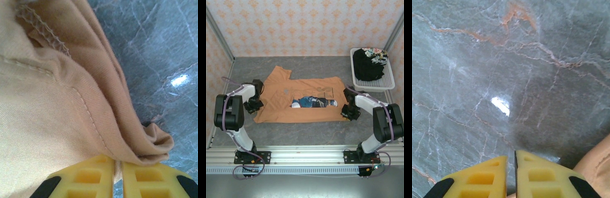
[request] Quick one: fingertip distance to the bunched hem at pixel (x=149, y=142)? Answer in a sentence.
[reply] The distance separating the bunched hem at pixel (x=149, y=142) from the fingertips is 2.9 centimeters.
